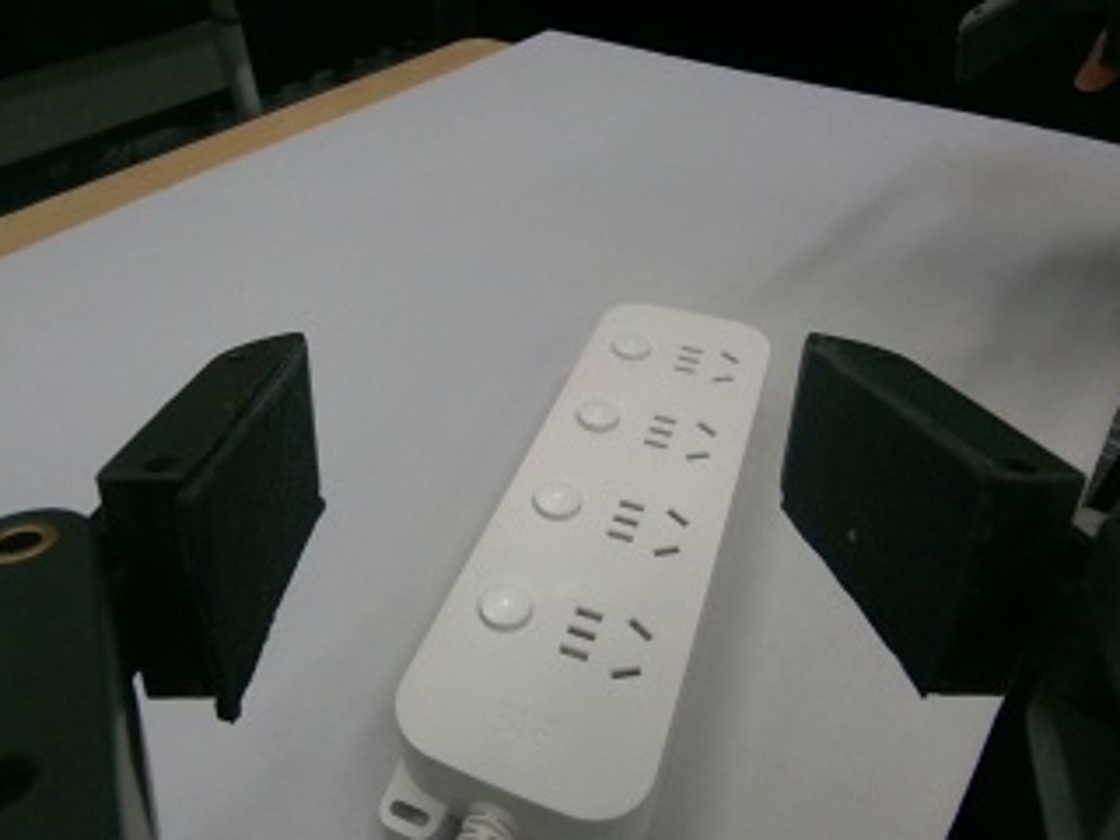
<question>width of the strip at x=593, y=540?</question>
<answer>6.7 cm</answer>
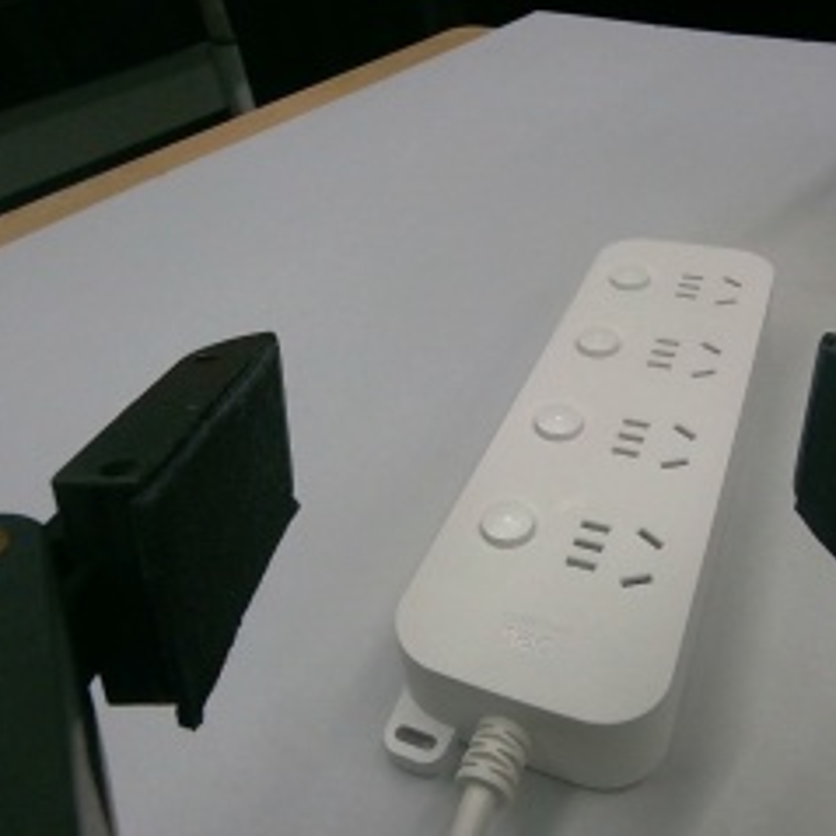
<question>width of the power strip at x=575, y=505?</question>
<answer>6.7 cm</answer>
